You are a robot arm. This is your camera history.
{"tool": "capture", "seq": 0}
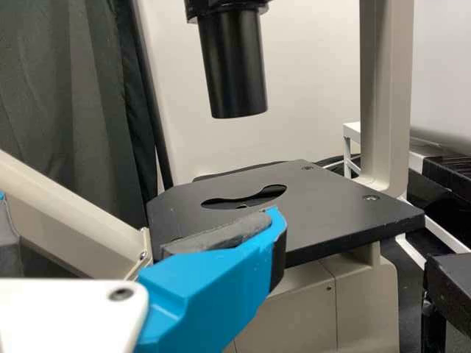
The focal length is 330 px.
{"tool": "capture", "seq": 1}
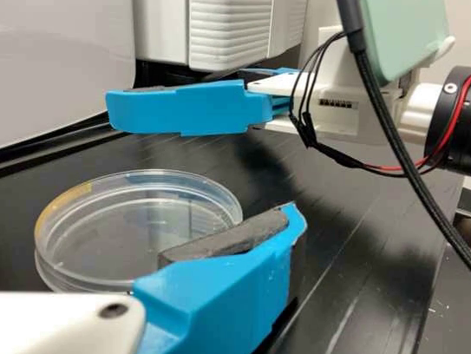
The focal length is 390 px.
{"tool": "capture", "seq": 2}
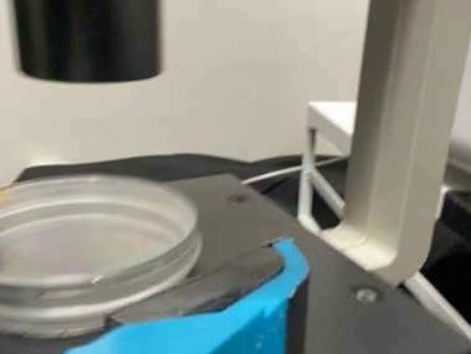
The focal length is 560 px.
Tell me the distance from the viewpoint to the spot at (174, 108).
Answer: 84.8 cm
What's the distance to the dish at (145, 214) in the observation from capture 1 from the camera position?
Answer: 21.2 cm
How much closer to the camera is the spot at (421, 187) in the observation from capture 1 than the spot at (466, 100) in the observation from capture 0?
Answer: 20.7 cm
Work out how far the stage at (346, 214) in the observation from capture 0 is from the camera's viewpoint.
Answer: 25.2 cm
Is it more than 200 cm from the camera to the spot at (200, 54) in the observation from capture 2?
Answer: No
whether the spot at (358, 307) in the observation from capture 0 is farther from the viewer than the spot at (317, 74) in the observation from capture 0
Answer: No
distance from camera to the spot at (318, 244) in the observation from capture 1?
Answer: 20.6 cm
